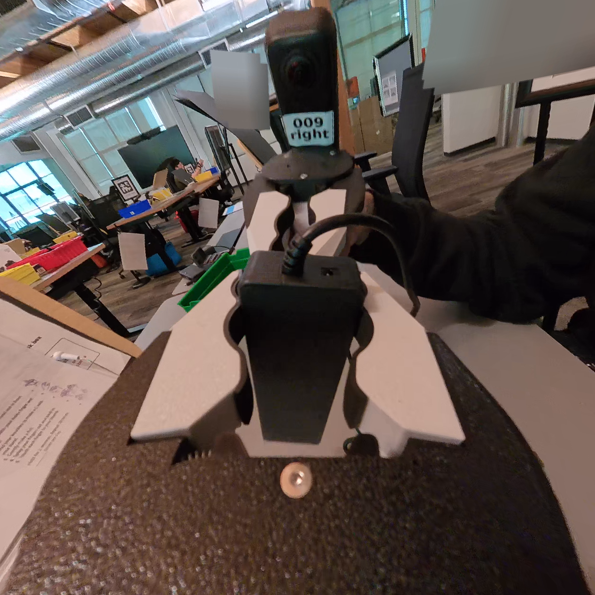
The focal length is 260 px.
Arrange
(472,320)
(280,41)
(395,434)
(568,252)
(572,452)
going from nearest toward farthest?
(395,434) → (280,41) → (572,452) → (568,252) → (472,320)

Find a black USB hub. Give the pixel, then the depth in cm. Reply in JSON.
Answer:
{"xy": [300, 353], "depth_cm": 11.1}

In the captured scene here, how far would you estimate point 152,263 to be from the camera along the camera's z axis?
3381 mm

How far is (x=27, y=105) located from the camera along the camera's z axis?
4.753m

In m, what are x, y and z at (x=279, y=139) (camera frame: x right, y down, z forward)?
(-0.137, -1.195, 2.016)

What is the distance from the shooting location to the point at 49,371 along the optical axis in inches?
11.93

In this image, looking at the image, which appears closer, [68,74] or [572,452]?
[572,452]

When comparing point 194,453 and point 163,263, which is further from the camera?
point 163,263

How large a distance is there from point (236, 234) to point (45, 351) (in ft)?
3.058

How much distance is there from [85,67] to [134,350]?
6.524m

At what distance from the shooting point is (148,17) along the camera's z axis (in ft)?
13.528

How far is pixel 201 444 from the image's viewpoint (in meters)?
0.064

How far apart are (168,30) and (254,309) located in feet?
20.495

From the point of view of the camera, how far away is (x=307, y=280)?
9.3 cm

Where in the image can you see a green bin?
(213, 282)

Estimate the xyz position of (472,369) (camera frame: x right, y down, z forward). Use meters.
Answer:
(0.214, 0.089, 0.316)

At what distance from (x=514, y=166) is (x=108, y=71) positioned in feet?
21.681

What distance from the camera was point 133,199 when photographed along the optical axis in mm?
3753

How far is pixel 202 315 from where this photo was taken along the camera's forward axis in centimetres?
10.0
